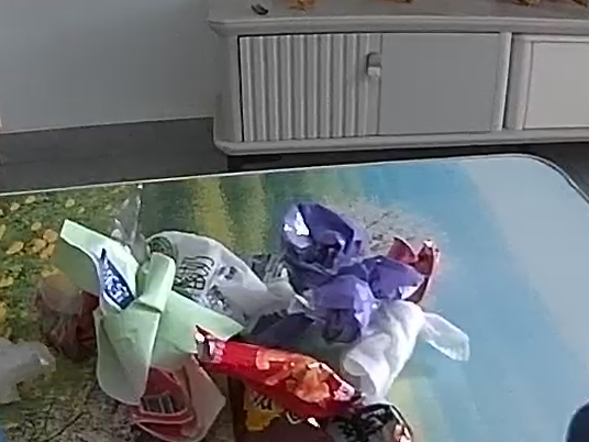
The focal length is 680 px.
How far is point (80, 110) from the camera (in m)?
1.678
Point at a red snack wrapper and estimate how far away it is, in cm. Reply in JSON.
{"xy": [303, 385], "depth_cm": 27.8}
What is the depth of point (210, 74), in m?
1.639
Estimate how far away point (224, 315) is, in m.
0.350
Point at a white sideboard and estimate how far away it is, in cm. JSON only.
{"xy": [449, 67], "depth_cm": 139.1}
